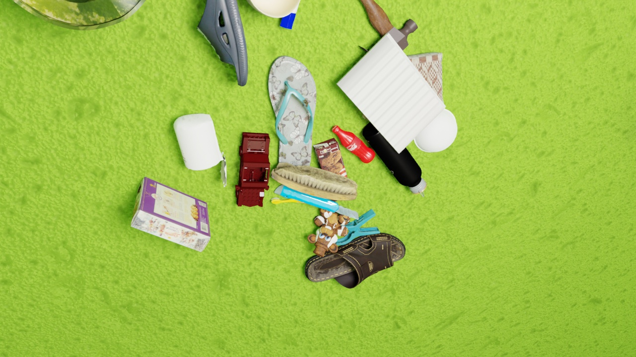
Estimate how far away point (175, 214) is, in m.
0.902
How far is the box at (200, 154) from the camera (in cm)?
91.7
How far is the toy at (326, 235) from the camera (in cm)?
107.9
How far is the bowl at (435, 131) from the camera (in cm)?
105.6
